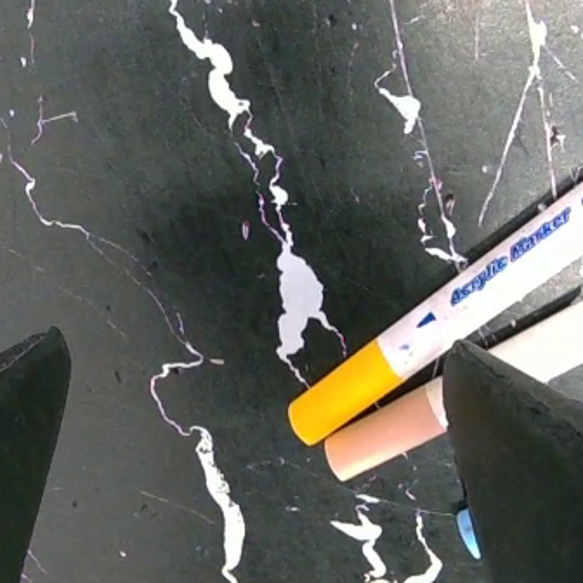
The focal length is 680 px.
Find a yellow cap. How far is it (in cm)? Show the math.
Pixel: (363, 379)
Opposite edges: (293, 430), (386, 362)
Apparent span = √((386 − 293)² + (430 − 362)²) = 115 px
Physical span ≈ 3.0 cm
Depth = focal length × physical span ÷ apparent span = 680 × 3.0 ÷ 115 = 17.7 cm
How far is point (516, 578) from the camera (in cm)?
10.4
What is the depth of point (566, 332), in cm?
15.8
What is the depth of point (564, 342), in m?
0.159
